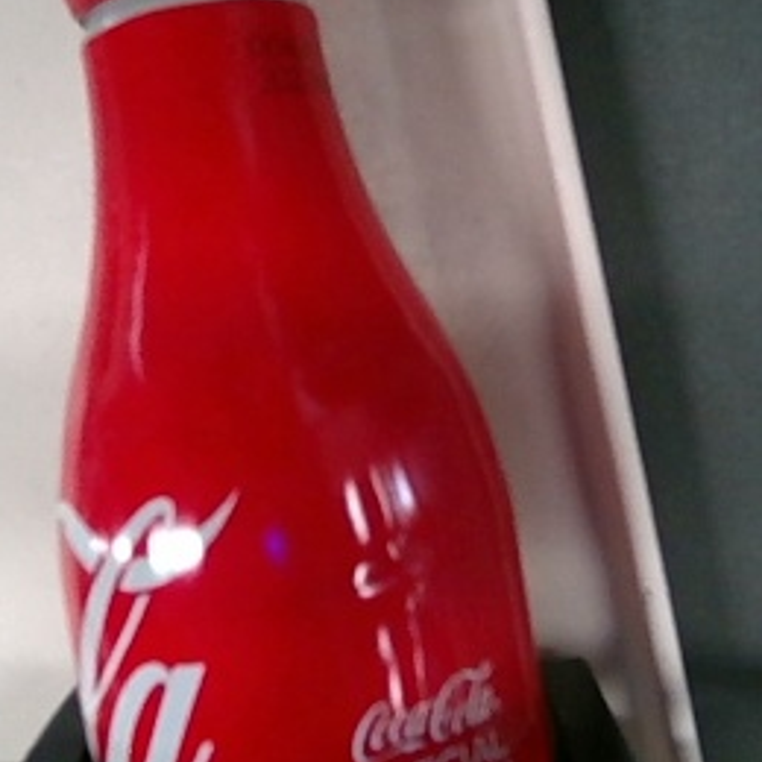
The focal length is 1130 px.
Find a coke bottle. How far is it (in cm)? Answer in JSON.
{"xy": [309, 669], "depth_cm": 10.7}
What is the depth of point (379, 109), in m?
0.161
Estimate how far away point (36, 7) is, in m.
0.175
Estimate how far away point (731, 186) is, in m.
0.150
